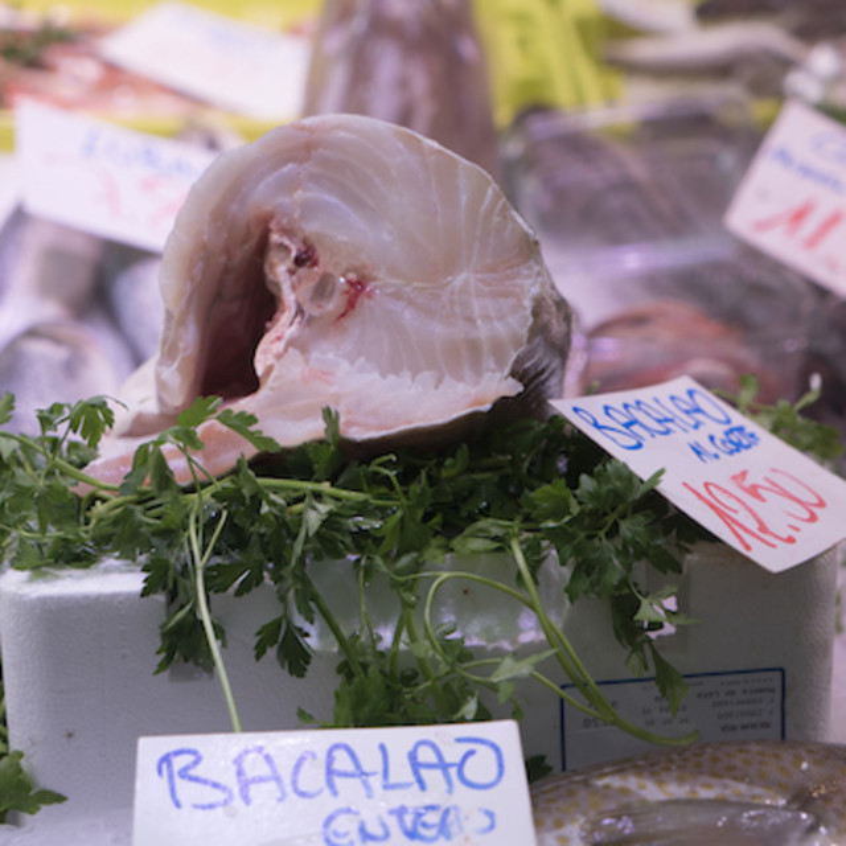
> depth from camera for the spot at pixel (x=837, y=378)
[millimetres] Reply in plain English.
The camera is 997 mm from the spot at pixel (x=837, y=378).
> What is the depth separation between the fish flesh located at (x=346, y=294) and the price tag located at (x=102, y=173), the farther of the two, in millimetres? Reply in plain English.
Just about 400 mm.
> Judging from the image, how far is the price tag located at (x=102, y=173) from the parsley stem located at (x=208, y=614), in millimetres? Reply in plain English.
Around 515 mm.
